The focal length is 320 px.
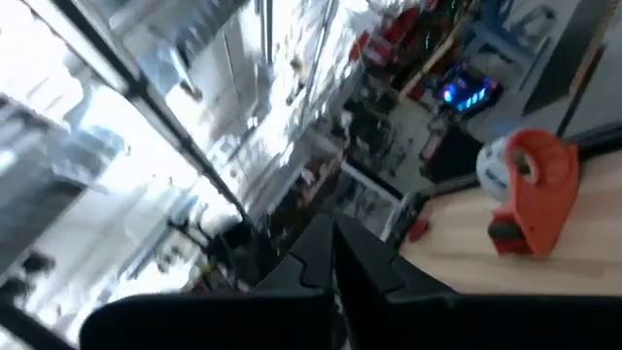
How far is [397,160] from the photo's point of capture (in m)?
5.179

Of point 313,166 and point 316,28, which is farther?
point 313,166

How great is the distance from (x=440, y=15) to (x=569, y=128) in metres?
2.026

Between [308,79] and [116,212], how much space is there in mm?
3344

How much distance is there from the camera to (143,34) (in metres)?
2.791

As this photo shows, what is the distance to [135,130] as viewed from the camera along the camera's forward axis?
327.6 cm

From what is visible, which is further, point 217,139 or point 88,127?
point 217,139

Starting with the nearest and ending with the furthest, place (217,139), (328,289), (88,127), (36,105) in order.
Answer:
1. (328,289)
2. (36,105)
3. (88,127)
4. (217,139)

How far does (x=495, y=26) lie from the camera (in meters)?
2.910

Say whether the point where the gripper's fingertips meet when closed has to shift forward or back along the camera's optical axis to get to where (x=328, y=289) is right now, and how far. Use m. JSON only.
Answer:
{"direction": "back", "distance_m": 0.052}

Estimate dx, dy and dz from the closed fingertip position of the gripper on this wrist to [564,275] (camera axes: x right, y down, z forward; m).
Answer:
(0.245, 0.085, 0.204)

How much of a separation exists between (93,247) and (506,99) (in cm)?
451.7

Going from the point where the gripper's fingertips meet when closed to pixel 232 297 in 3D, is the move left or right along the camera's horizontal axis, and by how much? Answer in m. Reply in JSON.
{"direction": "left", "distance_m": 0.019}

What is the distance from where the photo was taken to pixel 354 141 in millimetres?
5199

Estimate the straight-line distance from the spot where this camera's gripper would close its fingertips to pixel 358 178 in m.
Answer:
3.753

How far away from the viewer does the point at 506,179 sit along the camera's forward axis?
1.221ft

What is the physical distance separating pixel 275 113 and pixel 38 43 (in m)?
3.336

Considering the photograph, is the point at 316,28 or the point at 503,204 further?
the point at 316,28

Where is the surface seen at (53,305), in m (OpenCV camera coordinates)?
(-2.703, 1.406, 3.294)

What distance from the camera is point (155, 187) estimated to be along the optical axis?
3.816 meters

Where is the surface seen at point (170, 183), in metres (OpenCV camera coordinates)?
(-1.751, 0.132, 3.950)

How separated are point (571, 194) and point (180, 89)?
3813 millimetres

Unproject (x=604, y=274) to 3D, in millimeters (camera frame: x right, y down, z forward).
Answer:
(263, 91, 279)

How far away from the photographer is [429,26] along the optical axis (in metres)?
3.451

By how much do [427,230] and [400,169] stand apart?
14.028 feet

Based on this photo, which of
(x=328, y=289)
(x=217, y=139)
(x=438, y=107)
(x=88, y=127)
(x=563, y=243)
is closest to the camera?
(x=328, y=289)

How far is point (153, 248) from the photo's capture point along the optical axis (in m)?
3.777
